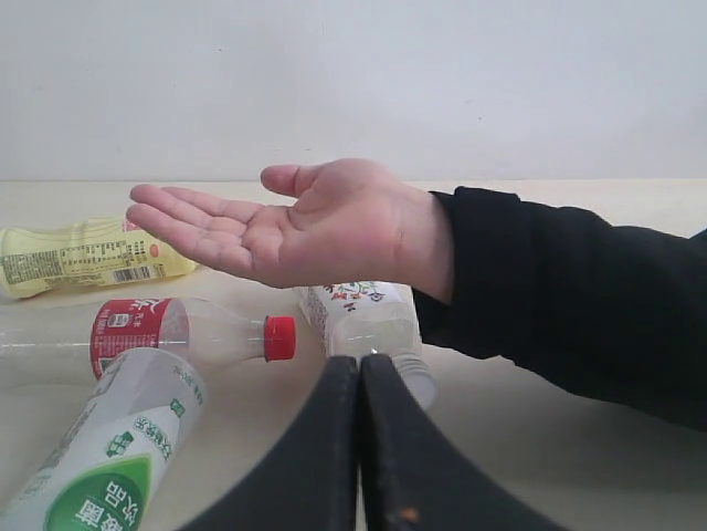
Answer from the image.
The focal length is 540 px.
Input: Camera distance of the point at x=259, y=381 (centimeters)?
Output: About 39.8 cm.
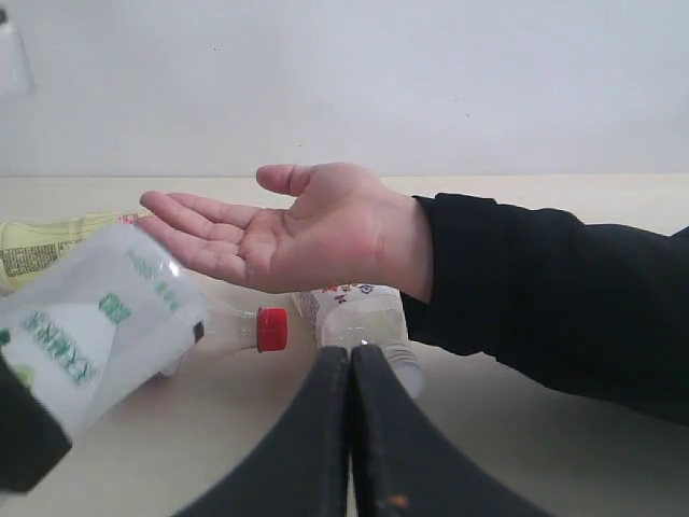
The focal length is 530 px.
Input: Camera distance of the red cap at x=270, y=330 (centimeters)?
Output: About 36.1 cm.
